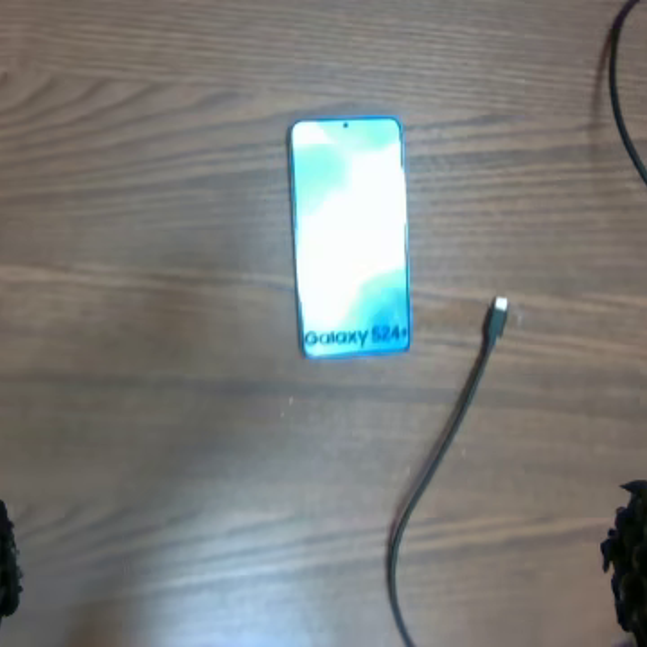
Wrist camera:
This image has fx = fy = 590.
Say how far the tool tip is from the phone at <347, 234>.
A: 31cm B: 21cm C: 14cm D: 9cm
A: 31cm
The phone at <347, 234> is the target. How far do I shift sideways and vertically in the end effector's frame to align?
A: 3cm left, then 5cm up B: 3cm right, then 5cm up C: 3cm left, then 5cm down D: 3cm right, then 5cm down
D: 3cm right, then 5cm down
